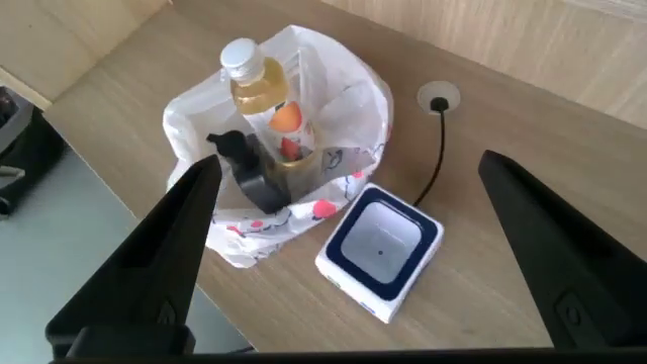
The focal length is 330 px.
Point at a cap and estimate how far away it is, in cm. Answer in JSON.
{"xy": [241, 56], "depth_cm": 31.3}
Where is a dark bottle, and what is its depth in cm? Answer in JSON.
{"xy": [261, 183], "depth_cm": 34.8}
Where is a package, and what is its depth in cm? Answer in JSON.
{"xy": [345, 96], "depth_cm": 45.2}
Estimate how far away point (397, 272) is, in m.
0.322
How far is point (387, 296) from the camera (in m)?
0.315
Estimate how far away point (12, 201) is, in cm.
146.6
